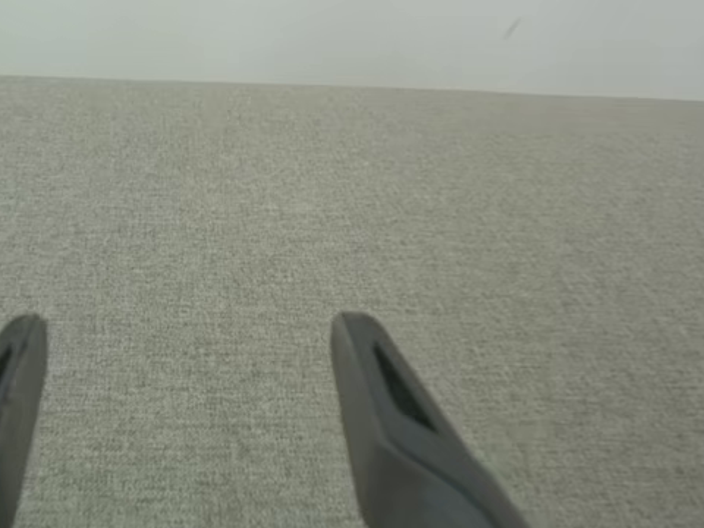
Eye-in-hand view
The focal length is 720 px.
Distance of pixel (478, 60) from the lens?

Close to 643 mm.

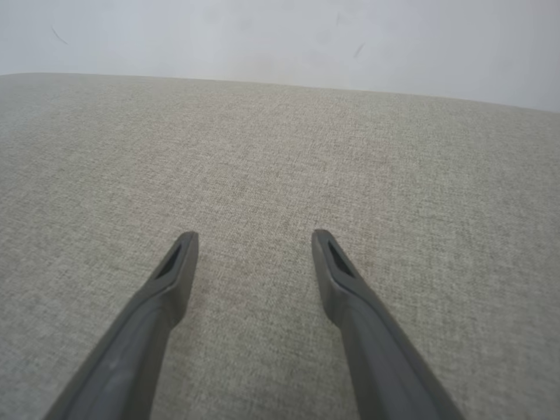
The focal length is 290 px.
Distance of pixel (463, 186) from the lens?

Close to 141 mm.

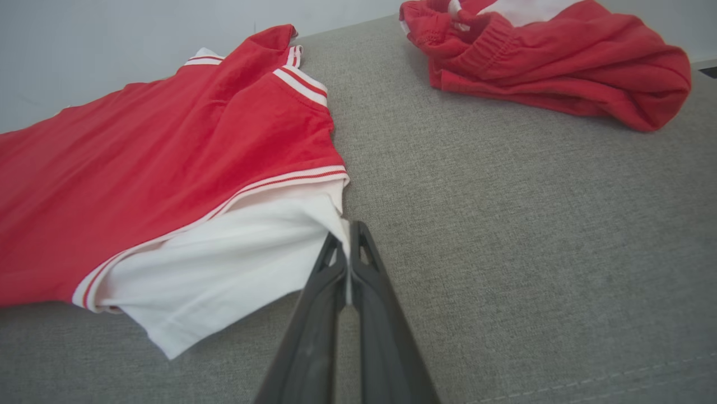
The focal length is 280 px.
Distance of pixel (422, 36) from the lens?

Close to 181 mm.

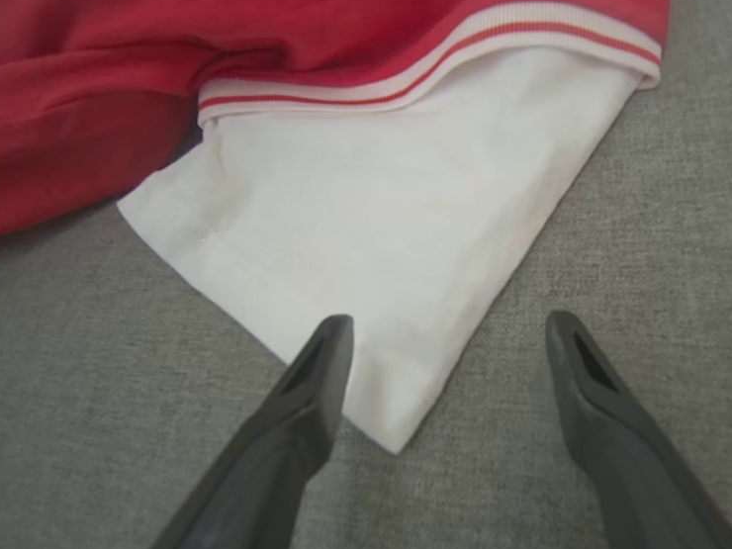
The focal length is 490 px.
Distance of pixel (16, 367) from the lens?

Close to 178 mm.

